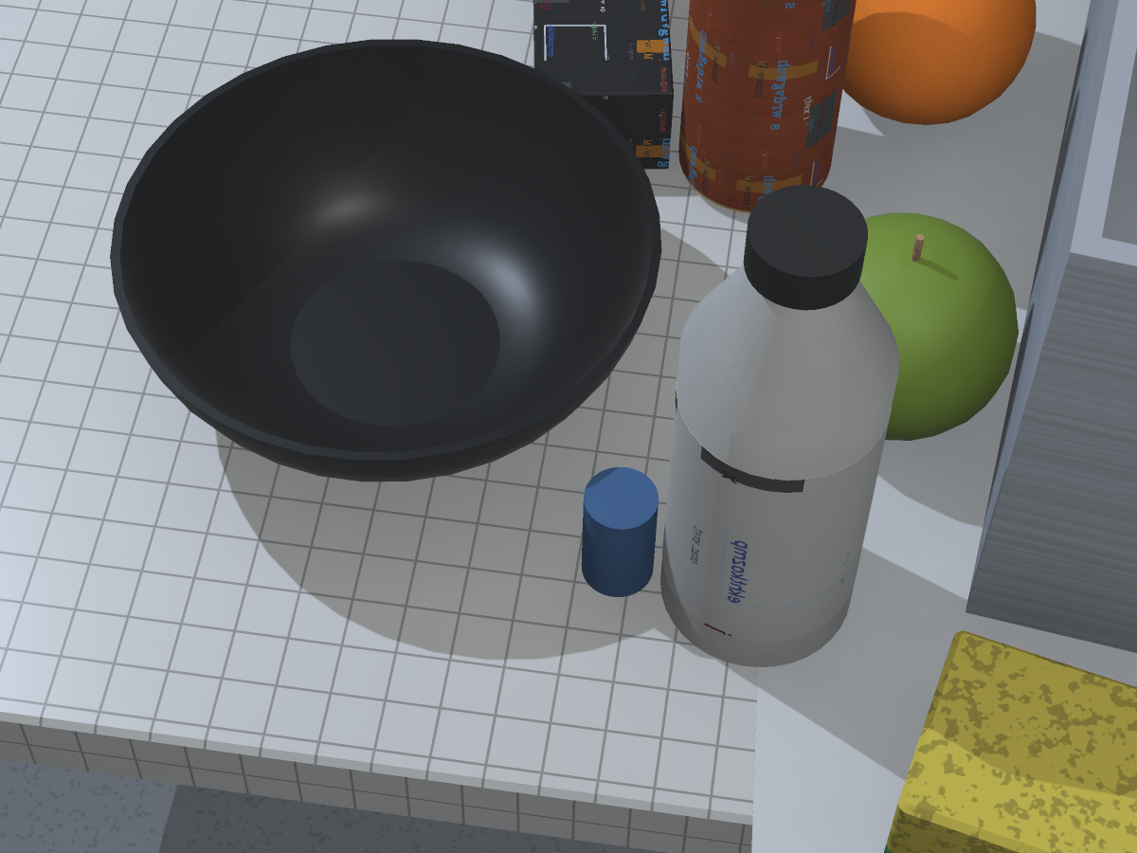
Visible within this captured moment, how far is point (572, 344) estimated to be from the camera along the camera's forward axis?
74.6 centimetres

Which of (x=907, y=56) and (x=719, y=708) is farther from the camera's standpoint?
(x=907, y=56)

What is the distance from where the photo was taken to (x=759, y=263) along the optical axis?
22.62 inches

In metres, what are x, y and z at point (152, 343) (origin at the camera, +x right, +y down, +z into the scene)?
(-0.127, -0.025, 0.709)

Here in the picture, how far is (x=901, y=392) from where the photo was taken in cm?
70.1

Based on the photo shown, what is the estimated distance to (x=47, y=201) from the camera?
0.80 metres

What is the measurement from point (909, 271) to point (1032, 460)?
0.283 ft

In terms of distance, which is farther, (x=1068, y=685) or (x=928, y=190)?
(x=928, y=190)

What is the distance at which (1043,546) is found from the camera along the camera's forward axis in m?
0.67

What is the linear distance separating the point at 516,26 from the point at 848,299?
30.0 cm

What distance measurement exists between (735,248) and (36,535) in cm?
25.1

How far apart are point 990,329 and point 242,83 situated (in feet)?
0.83

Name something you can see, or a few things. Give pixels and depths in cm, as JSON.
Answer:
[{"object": "bottle", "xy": [777, 436], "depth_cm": 60.1}, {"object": "bowl", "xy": [387, 257], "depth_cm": 78.1}]

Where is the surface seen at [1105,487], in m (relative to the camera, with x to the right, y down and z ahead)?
(0.148, 0.017, 0.640)

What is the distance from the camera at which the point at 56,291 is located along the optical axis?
777mm

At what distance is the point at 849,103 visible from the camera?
2.725ft

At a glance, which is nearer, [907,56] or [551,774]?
[551,774]

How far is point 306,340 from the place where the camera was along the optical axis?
761 mm
